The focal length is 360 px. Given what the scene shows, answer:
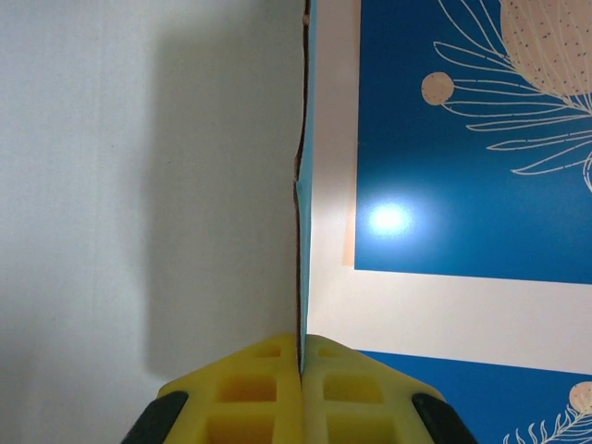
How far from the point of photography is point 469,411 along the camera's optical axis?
51.8 cm

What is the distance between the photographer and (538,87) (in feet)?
1.295

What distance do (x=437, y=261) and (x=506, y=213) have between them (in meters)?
0.100

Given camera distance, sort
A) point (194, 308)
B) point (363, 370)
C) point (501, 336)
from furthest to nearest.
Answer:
point (501, 336) > point (194, 308) > point (363, 370)

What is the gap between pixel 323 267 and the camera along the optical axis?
0.506 metres

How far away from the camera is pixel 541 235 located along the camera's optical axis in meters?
0.434

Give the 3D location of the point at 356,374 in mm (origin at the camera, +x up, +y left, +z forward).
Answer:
(-30, -12, 71)

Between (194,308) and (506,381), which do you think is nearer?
(194,308)

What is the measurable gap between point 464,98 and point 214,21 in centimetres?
28.4

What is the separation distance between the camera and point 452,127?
42.3 cm

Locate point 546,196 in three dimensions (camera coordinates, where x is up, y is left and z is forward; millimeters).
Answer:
(30, -295, 422)

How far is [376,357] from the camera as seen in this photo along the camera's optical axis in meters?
0.526

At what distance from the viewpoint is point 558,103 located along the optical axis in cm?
39.5

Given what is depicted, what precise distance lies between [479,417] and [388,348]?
16.4cm

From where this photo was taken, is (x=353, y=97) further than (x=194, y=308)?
Yes

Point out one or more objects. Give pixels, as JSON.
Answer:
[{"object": "box", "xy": [167, 185]}]

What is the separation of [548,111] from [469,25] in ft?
0.423

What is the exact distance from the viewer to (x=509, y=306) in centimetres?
46.6
